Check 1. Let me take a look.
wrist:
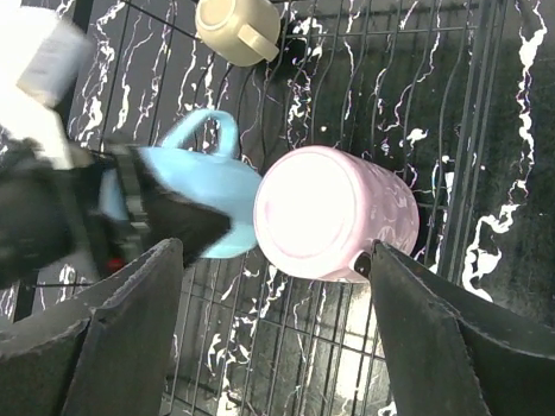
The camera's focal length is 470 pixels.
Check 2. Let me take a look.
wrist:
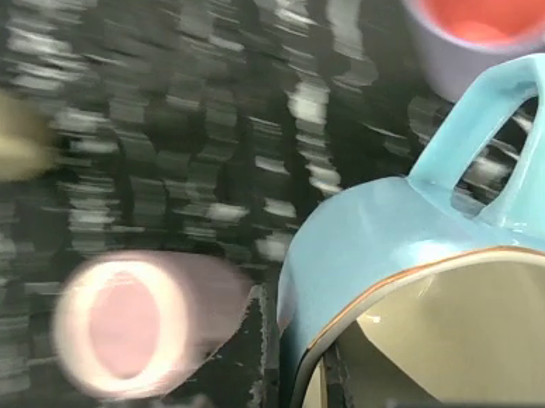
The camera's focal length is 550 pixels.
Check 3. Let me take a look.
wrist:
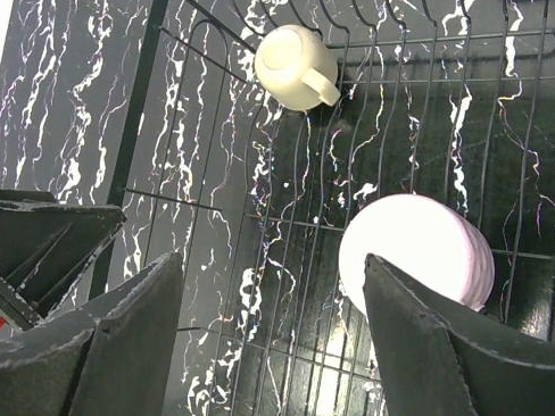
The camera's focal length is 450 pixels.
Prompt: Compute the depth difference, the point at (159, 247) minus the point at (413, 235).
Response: ~23.8 cm

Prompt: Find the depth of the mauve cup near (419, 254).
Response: ~26.3 cm

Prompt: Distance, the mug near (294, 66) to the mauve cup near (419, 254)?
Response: ~19.1 cm

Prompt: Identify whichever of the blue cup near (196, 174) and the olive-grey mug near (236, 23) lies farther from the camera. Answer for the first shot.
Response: the olive-grey mug

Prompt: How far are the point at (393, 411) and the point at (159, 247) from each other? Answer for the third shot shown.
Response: ~42.7 cm

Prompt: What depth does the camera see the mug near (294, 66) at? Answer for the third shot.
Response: ~36.7 cm

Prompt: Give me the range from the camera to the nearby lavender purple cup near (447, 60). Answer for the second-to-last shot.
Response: ~30.8 cm

